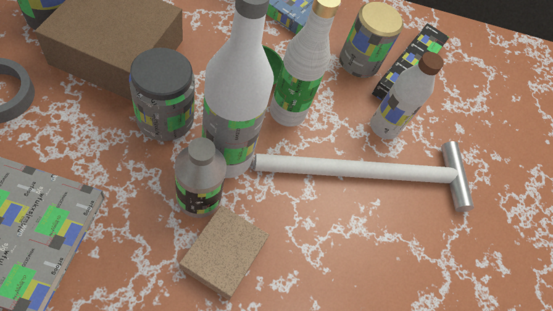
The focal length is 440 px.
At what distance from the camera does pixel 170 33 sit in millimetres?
667

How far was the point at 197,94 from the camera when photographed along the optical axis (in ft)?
2.257

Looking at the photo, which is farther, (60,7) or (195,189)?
(60,7)

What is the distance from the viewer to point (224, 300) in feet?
1.796

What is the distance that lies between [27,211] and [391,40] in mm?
564

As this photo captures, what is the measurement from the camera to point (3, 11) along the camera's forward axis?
0.698m

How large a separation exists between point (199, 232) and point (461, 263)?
1.234 feet

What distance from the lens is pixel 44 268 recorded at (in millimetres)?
506

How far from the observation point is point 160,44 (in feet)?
2.136

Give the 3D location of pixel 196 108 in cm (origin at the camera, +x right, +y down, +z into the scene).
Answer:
(-12.3, -7.3, 67.5)

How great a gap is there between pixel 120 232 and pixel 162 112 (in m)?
0.163

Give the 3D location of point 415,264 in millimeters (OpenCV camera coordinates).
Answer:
(196, 153, 616)

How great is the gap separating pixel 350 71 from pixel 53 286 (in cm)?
54.6

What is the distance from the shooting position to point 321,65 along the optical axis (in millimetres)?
572

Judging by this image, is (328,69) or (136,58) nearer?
(136,58)

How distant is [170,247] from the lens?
567 millimetres

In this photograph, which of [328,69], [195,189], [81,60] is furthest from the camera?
[328,69]
